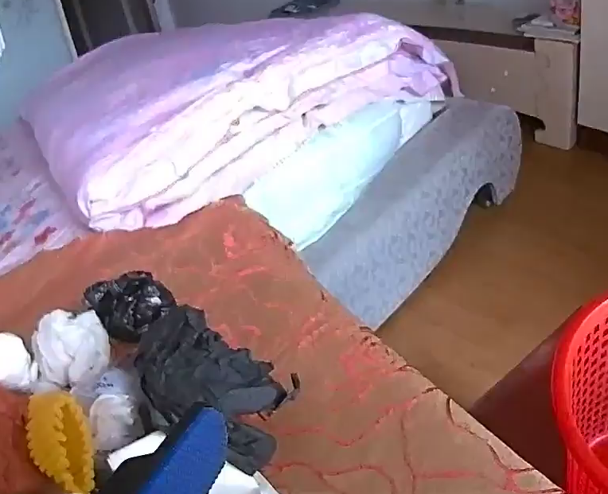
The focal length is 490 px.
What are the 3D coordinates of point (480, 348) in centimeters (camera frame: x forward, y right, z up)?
(96.2, 36.4, -21.3)

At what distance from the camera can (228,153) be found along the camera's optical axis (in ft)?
2.780

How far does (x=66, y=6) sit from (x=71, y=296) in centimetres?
367.1

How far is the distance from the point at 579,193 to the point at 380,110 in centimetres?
69.2

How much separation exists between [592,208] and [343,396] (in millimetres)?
1245

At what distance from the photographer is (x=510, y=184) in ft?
4.194

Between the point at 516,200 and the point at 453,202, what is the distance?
1.071 feet

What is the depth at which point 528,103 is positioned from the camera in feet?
4.954

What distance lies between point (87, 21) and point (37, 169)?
275.2 centimetres

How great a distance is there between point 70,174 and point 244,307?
0.638 meters

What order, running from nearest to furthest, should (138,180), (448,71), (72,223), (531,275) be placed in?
1. (138,180)
2. (72,223)
3. (531,275)
4. (448,71)

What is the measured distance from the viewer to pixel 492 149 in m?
1.151

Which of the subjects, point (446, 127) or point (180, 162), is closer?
point (180, 162)

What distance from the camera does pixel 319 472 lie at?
0.725 ft

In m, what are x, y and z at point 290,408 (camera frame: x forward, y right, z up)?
(0.256, -0.009, -0.086)

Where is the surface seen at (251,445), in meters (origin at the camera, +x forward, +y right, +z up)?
(0.206, -0.026, -0.087)

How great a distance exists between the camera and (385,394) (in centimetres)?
24.6

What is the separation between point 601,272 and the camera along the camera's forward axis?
1014mm

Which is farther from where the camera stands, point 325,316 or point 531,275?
point 531,275

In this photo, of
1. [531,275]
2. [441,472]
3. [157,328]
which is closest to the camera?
[441,472]

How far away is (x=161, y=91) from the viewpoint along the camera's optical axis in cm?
92.7

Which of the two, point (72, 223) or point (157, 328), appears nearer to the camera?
point (157, 328)

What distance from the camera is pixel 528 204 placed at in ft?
4.210
